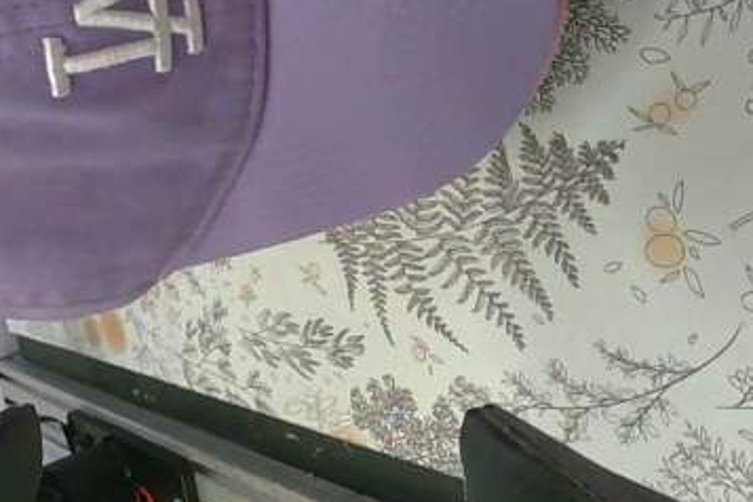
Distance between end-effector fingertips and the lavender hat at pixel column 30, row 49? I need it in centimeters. About 9.3 cm
